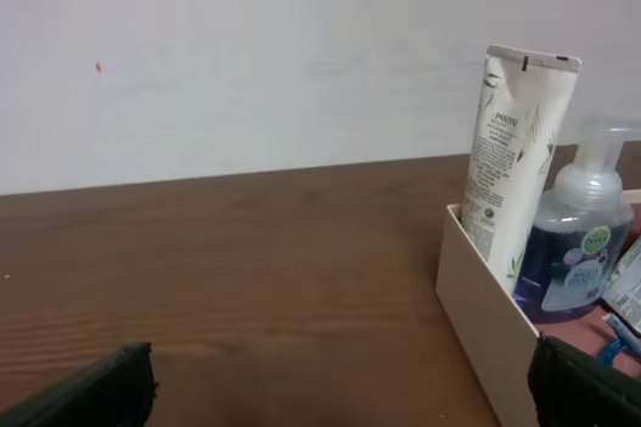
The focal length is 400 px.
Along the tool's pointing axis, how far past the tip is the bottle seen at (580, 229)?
177 mm
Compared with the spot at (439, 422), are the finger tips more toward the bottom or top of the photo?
Top
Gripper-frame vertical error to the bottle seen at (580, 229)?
Down by 56 mm
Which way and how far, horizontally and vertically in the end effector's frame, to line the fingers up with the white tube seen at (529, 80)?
Right by 117 mm and up by 44 mm
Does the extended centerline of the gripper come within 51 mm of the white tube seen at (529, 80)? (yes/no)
No
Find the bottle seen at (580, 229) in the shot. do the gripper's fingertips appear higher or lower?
Lower
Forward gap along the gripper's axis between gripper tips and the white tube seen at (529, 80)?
176 mm
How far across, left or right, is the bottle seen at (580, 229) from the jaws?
Right by 176 mm
